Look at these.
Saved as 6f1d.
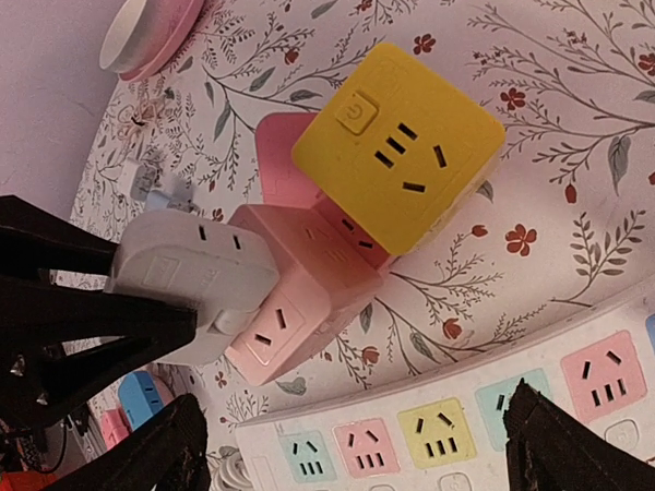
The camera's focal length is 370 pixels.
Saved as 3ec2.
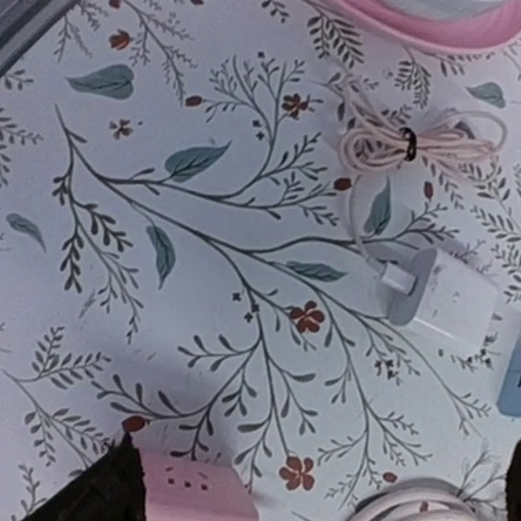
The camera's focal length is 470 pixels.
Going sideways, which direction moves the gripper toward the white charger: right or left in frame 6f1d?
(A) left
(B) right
(A) left
